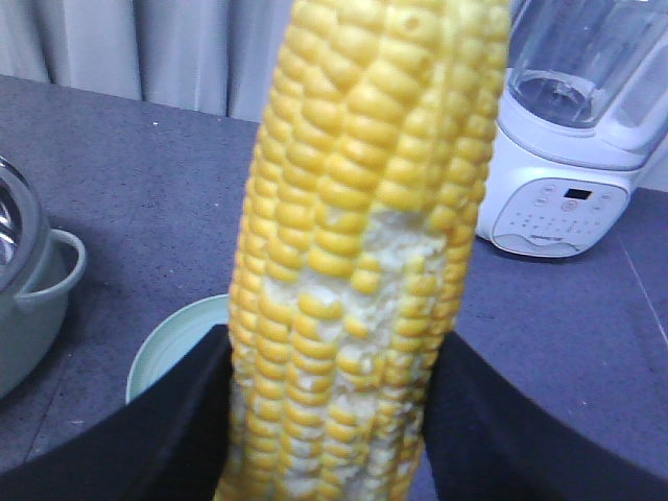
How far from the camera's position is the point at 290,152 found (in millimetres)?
86

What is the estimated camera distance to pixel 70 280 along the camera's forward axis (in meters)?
0.399

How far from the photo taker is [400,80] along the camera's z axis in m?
0.079

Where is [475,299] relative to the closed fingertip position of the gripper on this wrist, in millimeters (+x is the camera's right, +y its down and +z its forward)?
(163, 48, 488)

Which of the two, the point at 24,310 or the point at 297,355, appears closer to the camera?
the point at 297,355

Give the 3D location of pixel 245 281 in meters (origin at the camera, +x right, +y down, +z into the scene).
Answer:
(-0.017, 0.009, 0.096)

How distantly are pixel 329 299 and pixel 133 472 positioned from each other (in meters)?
0.039

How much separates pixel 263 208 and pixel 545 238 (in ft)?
2.023

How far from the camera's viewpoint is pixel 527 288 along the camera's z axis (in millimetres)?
636

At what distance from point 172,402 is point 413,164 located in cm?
5.5

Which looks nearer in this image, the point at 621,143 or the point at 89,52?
the point at 621,143

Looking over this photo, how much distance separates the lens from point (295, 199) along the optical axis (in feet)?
0.284

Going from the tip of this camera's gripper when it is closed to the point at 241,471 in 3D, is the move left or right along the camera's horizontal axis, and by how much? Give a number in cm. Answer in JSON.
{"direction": "left", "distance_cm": 1.9}

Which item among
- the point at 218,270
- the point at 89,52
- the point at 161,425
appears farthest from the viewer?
the point at 89,52

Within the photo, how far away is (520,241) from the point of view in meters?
0.650

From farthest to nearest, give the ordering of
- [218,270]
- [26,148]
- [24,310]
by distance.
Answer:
[26,148] > [218,270] > [24,310]

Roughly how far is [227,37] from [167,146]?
0.548ft

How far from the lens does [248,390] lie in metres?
0.099

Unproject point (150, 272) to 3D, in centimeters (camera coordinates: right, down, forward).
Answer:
(-19.5, 4.2, 53.9)

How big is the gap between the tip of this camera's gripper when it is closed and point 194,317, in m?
0.401

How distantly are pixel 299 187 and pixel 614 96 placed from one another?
613 mm

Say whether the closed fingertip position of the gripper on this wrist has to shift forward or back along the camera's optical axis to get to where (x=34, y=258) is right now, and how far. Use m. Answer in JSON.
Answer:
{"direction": "forward", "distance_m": 0.273}

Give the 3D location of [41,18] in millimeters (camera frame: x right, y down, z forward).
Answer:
(-388, -282, 676)

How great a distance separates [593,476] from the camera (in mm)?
66

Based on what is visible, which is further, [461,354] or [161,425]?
[461,354]

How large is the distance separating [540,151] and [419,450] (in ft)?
1.690

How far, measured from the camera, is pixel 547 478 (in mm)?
65
